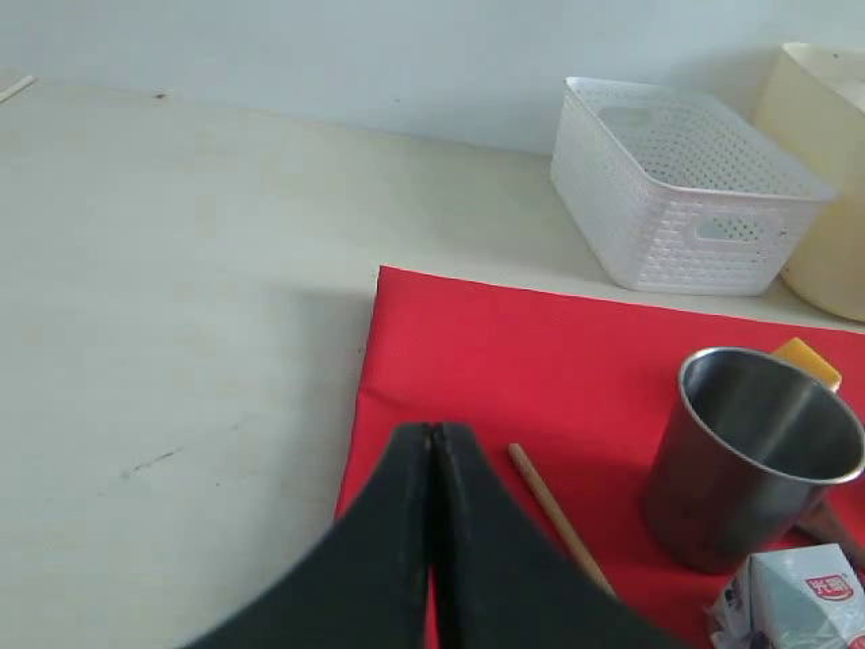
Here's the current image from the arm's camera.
Q: Looking through the wrist camera, on which side of the gripper would you not find the cup: right or left?
A: Left
Q: Would taping a card over the right half of the image leave the cup mostly uncovered?
A: No
